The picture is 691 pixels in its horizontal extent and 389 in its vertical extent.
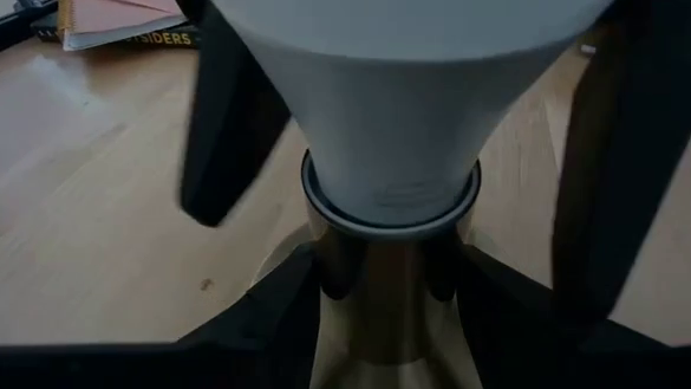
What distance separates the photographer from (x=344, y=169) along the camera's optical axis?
0.066 metres

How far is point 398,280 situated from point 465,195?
23 millimetres

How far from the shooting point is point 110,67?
311mm

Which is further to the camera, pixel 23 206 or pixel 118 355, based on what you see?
pixel 23 206

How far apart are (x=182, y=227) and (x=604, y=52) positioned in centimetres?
16.9

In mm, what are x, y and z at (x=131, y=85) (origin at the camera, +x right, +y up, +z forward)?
(-159, 81, 285)

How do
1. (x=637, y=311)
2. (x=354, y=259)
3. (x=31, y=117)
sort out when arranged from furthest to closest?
(x=31, y=117) → (x=637, y=311) → (x=354, y=259)

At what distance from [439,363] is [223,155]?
8.7 centimetres

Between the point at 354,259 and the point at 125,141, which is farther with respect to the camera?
the point at 125,141

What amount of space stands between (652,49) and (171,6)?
371 mm

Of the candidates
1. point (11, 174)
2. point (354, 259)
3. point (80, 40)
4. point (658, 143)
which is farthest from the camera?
point (80, 40)

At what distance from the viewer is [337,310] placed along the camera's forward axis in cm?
10.4

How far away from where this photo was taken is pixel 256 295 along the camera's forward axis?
0.241ft

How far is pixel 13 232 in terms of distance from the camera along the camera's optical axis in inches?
7.17

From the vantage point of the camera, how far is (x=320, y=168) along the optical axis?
7.3 centimetres

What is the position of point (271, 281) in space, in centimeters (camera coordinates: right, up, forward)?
(-1.5, -1.8, 7.9)

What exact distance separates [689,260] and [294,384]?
0.172 m

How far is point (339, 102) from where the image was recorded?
0.052 metres

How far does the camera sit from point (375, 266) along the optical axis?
0.080m

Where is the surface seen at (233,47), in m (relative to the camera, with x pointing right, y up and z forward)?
(-0.023, 0.030, 0.079)

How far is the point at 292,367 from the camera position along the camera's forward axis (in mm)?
70

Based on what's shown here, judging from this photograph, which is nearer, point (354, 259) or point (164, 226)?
point (354, 259)

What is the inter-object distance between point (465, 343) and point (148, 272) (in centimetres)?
12.8
